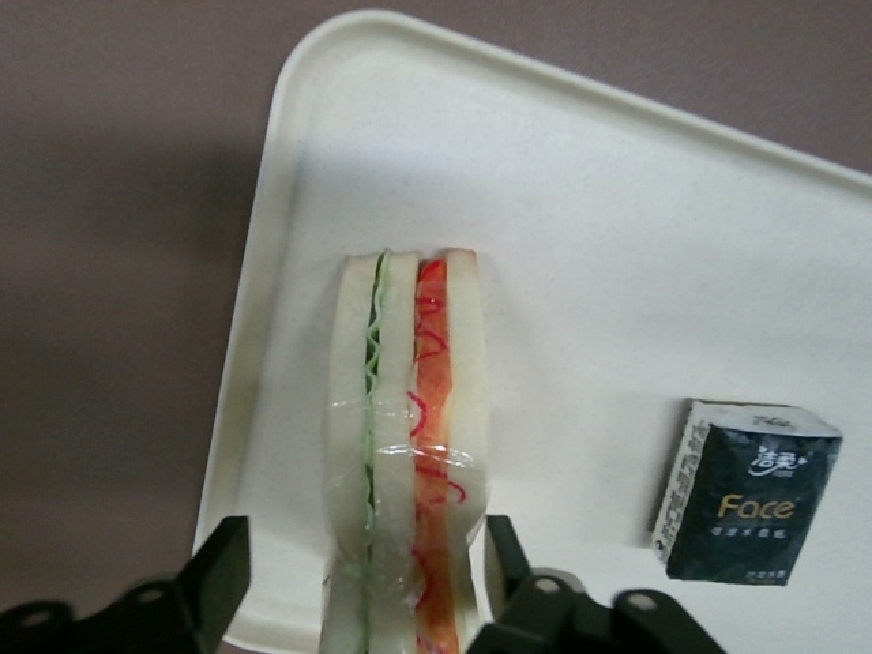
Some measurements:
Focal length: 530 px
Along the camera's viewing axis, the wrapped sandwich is 6 inches out.
